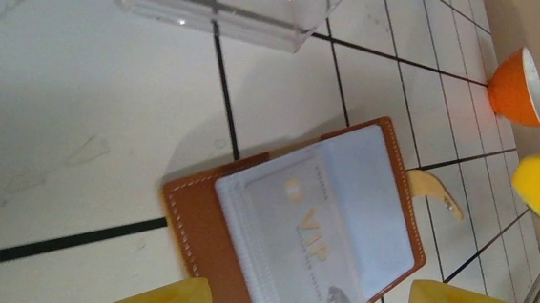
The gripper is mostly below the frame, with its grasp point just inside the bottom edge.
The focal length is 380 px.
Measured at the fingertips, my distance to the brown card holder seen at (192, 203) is 7.5 centimeters.
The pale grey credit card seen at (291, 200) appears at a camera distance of 18.0 centimeters.
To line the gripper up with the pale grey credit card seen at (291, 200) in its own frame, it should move 0.8 centimeters to the left and 2.5 centimeters down.
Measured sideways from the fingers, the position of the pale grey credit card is 0.8 centimeters to the left.
